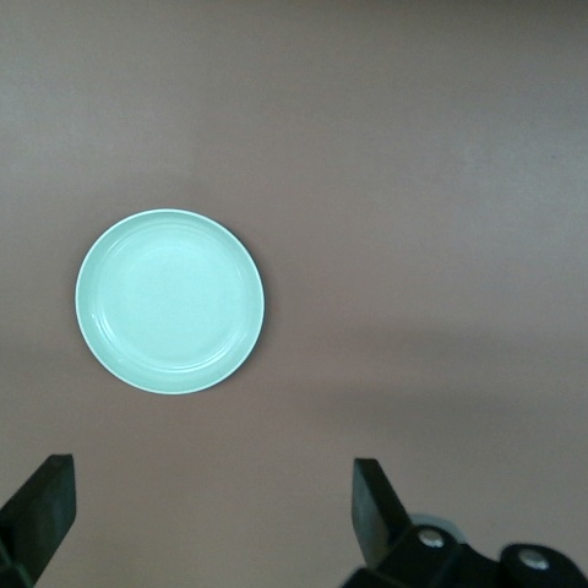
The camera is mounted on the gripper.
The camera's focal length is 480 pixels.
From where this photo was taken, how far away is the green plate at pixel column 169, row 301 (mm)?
519 mm
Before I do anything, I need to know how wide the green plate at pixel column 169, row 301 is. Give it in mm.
201 mm
